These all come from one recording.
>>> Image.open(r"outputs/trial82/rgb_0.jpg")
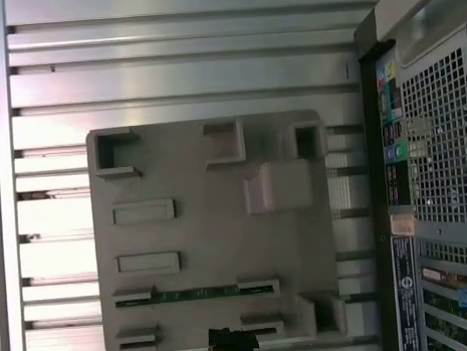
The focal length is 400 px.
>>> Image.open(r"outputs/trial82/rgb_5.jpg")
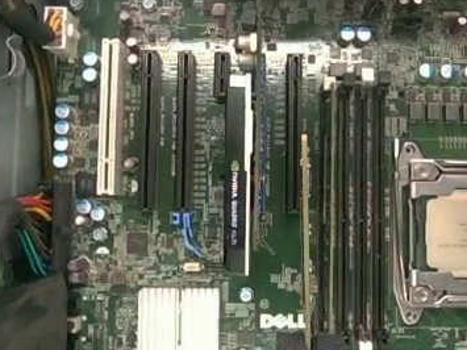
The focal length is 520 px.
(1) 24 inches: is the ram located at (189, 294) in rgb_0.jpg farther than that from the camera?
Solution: No
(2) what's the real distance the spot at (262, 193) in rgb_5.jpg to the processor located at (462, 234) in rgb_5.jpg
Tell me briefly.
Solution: Roughly 4.5 inches.
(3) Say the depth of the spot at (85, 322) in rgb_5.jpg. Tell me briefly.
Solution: Around 11.7 inches.
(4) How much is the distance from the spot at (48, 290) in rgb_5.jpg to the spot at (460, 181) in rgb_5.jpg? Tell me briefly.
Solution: 8.8 inches or so.
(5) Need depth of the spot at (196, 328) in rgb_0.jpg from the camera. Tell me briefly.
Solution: About 13.7 inches.
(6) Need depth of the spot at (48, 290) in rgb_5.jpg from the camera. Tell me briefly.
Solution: Looks like 10.1 inches.
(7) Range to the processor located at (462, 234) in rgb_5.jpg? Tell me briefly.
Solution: Around 11.1 inches.
